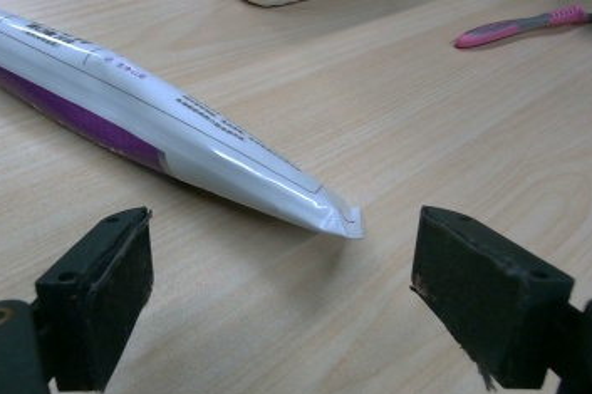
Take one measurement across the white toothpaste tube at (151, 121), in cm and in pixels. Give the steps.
Real size ≈ 3.2 cm
Edges: (132, 158), (171, 85)
Size in pixels = √((171 − 132)² + (158 − 85)²) = 83 px
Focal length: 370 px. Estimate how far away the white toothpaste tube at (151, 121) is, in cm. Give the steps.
Distance = focal length × real size ÷ size in pixels = 370 × 3.2 ÷ 83 = 14.3 cm
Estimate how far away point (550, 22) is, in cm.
26.1
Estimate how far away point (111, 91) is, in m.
0.143
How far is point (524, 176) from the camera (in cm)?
17.9
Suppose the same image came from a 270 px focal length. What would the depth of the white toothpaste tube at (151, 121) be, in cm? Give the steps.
Distance = focal length × real size ÷ size in pixels = 270 × 3.2 ÷ 83 = 10.4 cm
